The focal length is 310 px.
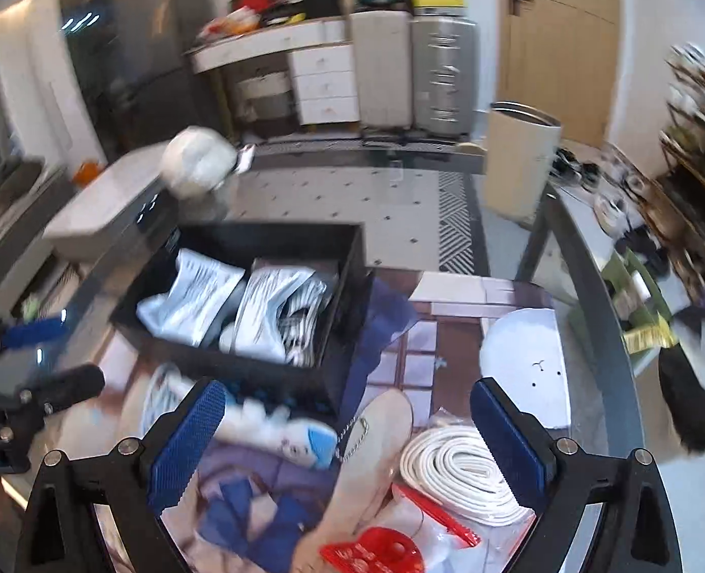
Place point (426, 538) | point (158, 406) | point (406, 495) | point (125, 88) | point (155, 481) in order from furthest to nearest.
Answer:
point (125, 88)
point (158, 406)
point (406, 495)
point (426, 538)
point (155, 481)

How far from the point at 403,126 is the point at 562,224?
1462 millimetres

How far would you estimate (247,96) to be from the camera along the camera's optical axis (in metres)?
1.63

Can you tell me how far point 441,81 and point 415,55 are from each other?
19.1 cm

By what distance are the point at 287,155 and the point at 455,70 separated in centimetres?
124.6

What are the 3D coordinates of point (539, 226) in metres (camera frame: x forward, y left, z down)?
(0.321, -0.223, -0.073)

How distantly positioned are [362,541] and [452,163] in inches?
19.40

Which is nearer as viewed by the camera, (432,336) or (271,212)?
(432,336)

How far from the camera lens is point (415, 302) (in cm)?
25.9

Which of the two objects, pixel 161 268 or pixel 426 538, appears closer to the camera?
pixel 426 538

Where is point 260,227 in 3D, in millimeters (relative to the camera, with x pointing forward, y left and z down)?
(236, 72, -47)

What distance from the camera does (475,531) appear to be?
0.412 ft

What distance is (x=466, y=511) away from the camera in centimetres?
13.1

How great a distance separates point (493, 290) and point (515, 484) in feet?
0.72

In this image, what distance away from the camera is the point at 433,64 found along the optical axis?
1.23 metres

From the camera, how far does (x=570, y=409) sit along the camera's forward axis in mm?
176

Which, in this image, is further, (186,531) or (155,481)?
(186,531)

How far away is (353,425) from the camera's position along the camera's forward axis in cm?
19.3

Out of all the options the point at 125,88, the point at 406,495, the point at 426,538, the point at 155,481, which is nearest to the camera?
the point at 155,481

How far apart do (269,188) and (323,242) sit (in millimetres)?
259

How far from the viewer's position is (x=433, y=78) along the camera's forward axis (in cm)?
128.0

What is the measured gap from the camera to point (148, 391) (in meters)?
0.21

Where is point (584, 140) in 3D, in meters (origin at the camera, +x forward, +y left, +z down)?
(1.624, -1.699, -1.085)
